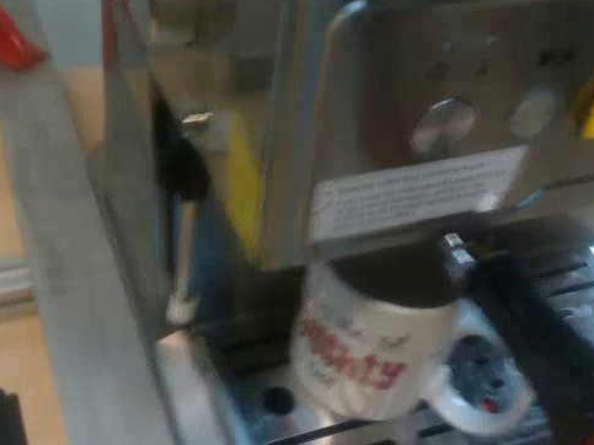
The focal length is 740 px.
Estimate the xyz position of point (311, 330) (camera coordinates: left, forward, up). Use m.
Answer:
(-0.007, 0.360, -0.052)

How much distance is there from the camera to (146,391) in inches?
15.22

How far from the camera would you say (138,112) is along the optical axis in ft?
1.131

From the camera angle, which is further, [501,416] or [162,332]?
[162,332]

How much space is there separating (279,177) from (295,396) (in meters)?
0.215

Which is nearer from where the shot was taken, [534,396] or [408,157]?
[408,157]

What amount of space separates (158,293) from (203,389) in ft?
0.183

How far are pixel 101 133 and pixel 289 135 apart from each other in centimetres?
42.9

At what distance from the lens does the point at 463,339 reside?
434mm

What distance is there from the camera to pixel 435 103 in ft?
0.657

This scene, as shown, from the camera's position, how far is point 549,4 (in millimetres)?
193

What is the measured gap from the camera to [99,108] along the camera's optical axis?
2.016 feet

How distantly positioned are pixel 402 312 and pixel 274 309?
12.2cm

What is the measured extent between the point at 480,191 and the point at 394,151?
0.140 ft

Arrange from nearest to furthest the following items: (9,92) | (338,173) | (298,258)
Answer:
(338,173), (298,258), (9,92)

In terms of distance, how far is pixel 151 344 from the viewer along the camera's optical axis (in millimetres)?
408

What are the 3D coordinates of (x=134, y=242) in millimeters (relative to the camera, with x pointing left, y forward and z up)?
(93, 425, -12)

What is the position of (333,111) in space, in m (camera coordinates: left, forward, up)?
(-0.009, 0.188, 0.028)

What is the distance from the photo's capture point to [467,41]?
7.48 inches

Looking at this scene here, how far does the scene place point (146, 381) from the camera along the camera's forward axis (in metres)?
0.391

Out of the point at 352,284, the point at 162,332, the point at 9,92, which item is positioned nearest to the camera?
the point at 352,284

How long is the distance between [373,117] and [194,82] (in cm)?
8.2

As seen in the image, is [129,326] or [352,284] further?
[129,326]
